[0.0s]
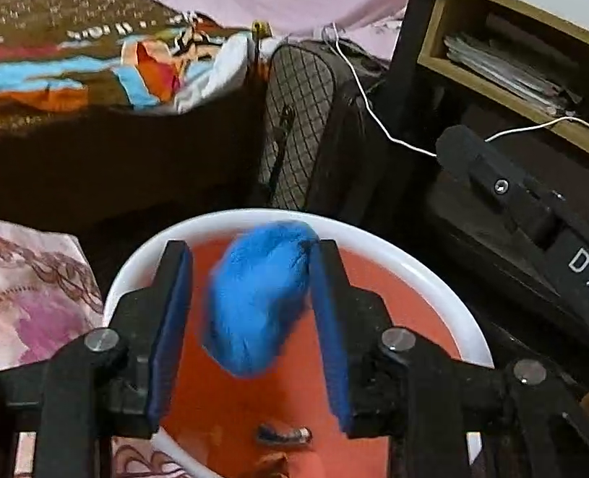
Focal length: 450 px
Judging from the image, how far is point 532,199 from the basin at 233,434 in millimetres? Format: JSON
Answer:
{"result_mm": 464}
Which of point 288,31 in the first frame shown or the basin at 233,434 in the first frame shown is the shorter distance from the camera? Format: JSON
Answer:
{"result": "basin at 233,434 in the first frame shown"}
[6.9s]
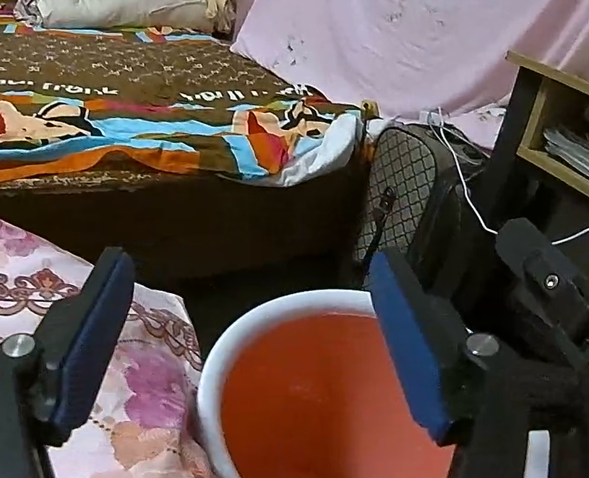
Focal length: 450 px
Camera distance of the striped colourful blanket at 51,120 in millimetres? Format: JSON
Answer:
{"result_mm": 750}
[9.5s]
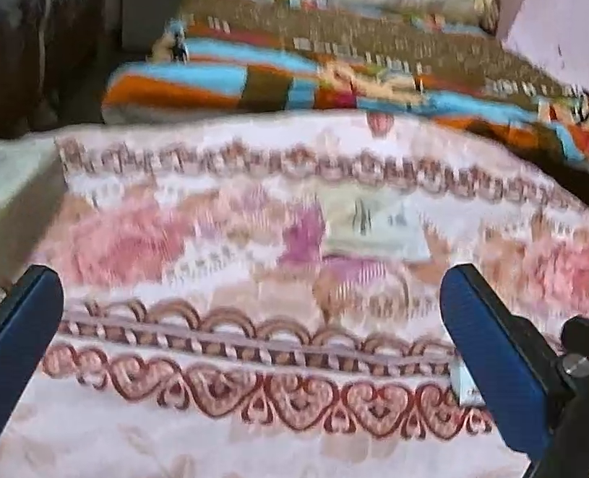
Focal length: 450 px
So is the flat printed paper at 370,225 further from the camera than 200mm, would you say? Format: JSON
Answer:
{"result": true}
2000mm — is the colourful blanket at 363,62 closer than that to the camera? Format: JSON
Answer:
{"result": true}
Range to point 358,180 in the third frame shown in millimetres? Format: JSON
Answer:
{"result_mm": 298}
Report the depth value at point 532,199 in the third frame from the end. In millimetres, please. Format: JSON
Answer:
{"result_mm": 114}
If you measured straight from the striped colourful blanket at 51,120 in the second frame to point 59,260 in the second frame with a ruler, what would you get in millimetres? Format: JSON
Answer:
{"result_mm": 609}
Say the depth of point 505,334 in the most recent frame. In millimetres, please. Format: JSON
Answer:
{"result_mm": 83}
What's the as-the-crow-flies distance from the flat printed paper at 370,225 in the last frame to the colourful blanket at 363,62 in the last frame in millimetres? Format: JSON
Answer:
{"result_mm": 891}
